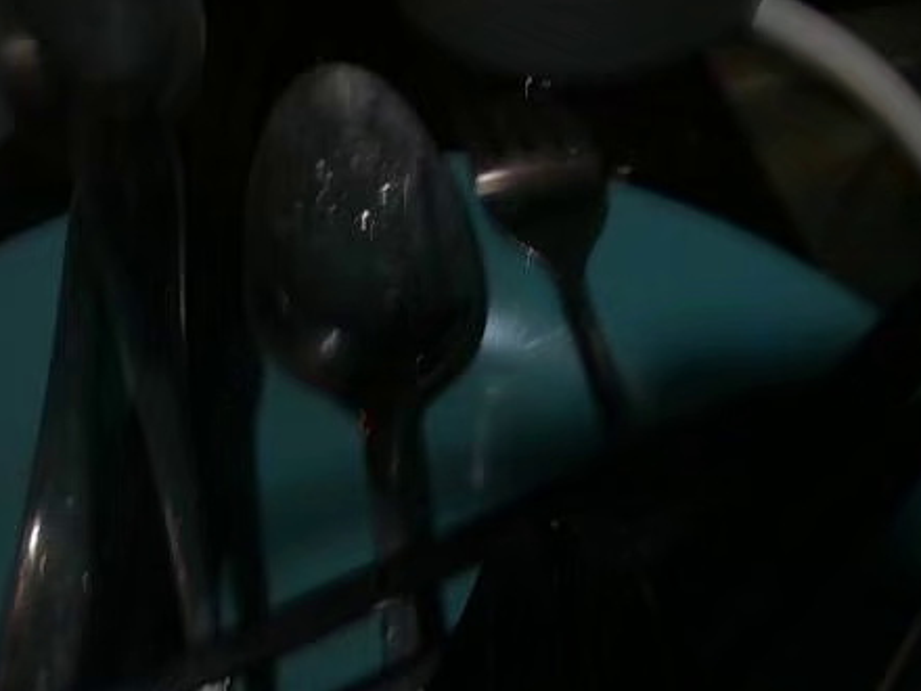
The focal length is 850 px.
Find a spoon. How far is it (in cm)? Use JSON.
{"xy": [363, 254], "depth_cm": 13.8}
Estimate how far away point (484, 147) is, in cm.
15.6
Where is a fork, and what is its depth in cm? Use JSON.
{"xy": [547, 189], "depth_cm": 15.0}
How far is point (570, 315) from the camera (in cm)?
14.9
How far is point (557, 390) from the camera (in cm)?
14.8
